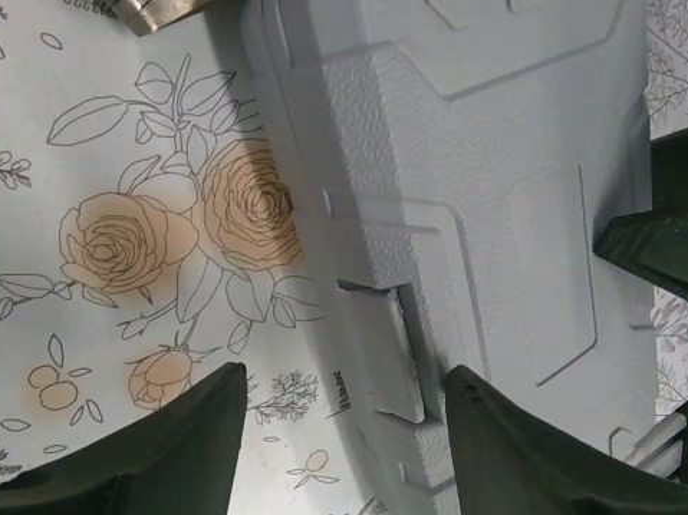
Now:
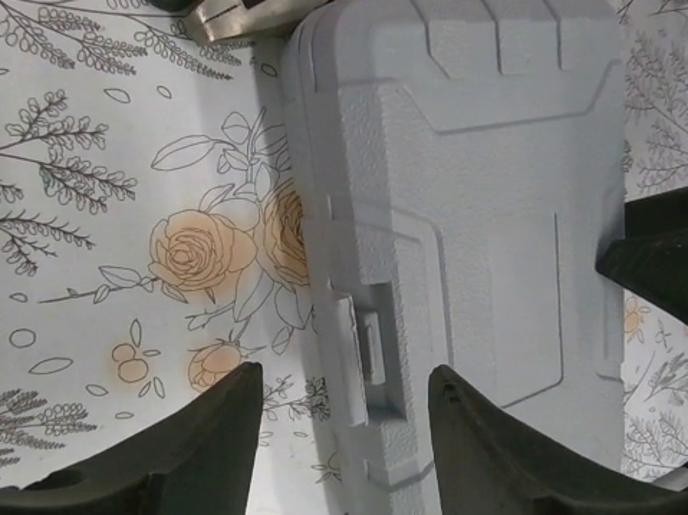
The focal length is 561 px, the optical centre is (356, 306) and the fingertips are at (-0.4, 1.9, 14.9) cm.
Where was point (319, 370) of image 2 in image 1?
[288, 366]
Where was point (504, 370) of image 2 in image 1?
[538, 347]
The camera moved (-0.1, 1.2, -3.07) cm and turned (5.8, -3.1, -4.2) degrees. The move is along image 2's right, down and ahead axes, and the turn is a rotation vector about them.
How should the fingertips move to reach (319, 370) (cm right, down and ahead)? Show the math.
Match in image 1: (288, 366)
Lens distortion: small
Without the rotation = (288, 366) rotated by (-5.8, 3.1, 4.2) degrees = (311, 420)
Parallax in y = 420 - 370 = 50 px
Pixels from centre = 420 - 306 = 114 px
Depth = (focal length * move down - pixels from centre * move ahead) / parallax = (561 * 1.2 - 114 * (-3.07)) / 50 = (673.2 - (-349.98)) / 50 = 1023.18 / 50 = 20.5 cm
Right of the camera = (x - centre x) * depth / focal length = (319 - 356) * 20.5 / 561 = -1.4 cm
Down from the camera = (y - centre y) * depth / focal length = (370 - 306) * 20.5 / 561 = 2.3 cm
From the fingertips = (right, down, depth) - fingertips = (-1.4, 2.3, 20.5) - (-0.4, 1.9, 14.9) = (-1.0, 0.4, 5.6) cm
Between the fingers? no
